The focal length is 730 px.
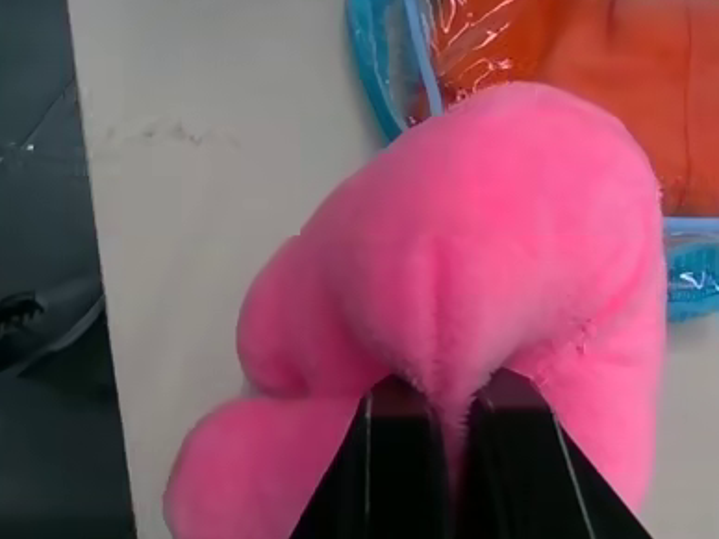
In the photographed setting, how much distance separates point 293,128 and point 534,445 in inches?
7.15

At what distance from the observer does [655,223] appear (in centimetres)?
10.7

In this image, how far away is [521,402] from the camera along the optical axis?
0.248 feet

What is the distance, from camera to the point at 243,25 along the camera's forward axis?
0.27 m

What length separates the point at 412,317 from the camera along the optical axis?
3.30 inches

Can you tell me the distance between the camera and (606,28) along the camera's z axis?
0.724ft

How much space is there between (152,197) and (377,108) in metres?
0.07

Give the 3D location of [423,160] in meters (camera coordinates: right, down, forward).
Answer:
(0.009, -0.014, 0.098)

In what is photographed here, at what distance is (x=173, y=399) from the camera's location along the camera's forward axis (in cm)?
18.4

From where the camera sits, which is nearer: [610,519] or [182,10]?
[610,519]

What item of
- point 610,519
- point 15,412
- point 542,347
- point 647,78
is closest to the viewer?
point 610,519

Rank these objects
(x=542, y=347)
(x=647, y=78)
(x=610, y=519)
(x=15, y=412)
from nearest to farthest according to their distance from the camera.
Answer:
(x=610, y=519) < (x=542, y=347) < (x=647, y=78) < (x=15, y=412)

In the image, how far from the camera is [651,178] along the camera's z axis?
0.11 metres

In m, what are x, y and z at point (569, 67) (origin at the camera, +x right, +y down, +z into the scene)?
(0.061, -0.059, 0.214)

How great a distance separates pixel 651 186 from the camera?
109mm

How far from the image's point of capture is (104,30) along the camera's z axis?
0.28m

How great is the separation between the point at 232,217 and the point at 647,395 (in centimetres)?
14.7

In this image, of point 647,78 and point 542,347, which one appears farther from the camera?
point 647,78

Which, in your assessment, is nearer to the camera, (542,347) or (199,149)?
(542,347)

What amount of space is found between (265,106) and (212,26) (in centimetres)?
4.9

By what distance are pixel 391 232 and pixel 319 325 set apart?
0.02m

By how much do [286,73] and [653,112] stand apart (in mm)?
119

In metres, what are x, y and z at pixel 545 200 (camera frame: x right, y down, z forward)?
(0.024, -0.009, 0.094)
